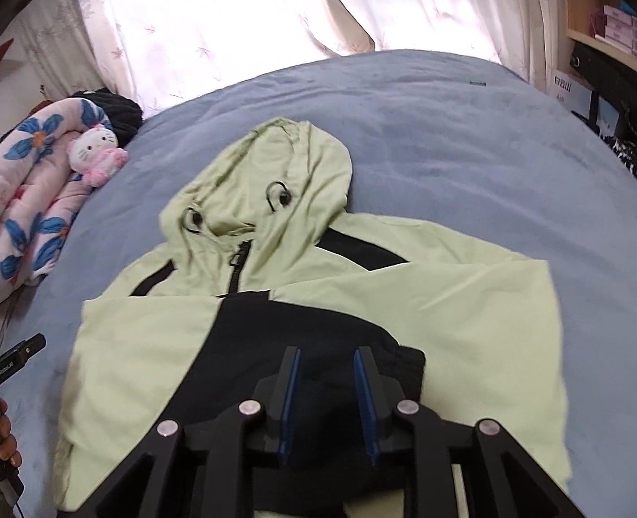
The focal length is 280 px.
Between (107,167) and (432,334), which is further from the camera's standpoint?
(107,167)

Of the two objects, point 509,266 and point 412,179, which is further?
point 412,179

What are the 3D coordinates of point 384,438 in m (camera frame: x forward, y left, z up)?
(0.065, -0.019, -0.051)

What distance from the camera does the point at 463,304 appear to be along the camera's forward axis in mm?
192

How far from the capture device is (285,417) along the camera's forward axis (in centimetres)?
7.3

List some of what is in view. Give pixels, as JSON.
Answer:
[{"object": "box", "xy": [566, 92]}]

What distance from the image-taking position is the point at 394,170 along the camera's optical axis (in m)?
0.330

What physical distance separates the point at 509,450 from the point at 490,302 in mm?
164

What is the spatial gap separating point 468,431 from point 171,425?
89 millimetres

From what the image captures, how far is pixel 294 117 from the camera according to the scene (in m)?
0.472

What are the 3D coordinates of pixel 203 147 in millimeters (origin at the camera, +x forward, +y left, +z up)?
(499, 235, 231)

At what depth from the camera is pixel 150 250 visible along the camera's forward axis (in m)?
0.351

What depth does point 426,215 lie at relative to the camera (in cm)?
27.2

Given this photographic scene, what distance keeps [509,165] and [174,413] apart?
475 mm

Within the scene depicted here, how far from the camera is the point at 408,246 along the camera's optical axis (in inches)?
9.49

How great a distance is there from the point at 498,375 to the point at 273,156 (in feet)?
1.153

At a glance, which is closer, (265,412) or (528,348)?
(265,412)

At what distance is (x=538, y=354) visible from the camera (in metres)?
0.144
